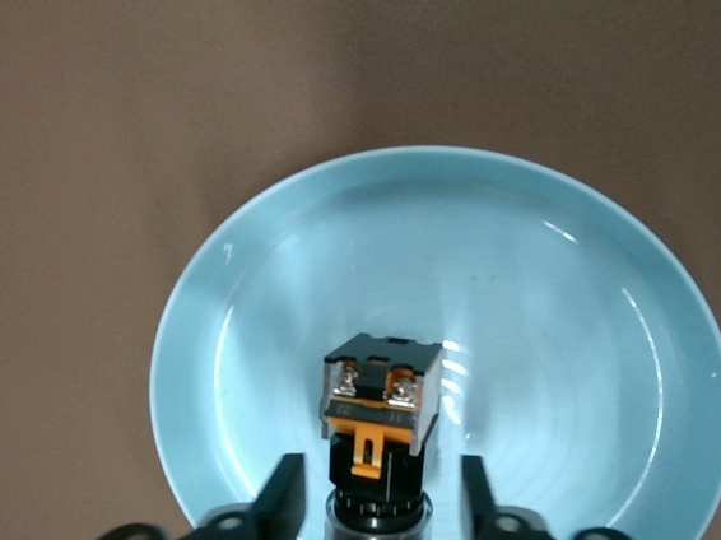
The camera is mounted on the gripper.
**How far should you strafe to line up with the light-blue plate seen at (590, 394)? Measure in centimetres. Use signs: + is left.**
-6.9

**How much up or down, in end-effector terms, separates the jaws' aim from the light-blue plate? Measure in centimetres. Use signs: + is up.**
3.5

**What depth would a depth sensor at the camera report for the light-blue plate? Measure in centimetres.**
16.1

